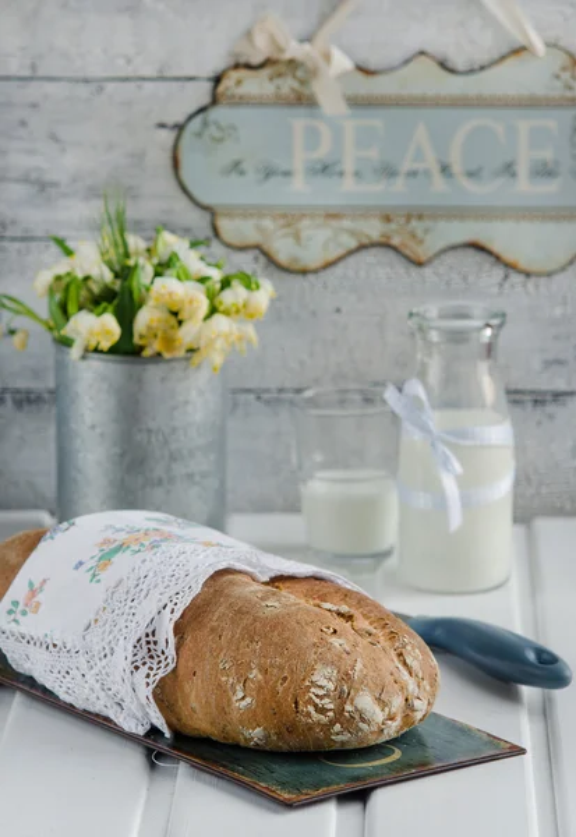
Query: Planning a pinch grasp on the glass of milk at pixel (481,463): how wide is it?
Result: 0.07 m
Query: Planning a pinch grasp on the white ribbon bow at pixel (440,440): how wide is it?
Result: 0.05 m
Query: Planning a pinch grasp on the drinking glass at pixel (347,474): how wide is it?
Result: 0.06 m
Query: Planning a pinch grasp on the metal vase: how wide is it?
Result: 0.12 m
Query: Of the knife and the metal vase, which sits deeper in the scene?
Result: The metal vase
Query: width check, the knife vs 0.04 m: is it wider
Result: No
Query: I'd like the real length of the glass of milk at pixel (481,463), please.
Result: 0.17 m
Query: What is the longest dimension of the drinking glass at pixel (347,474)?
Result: 0.11 m
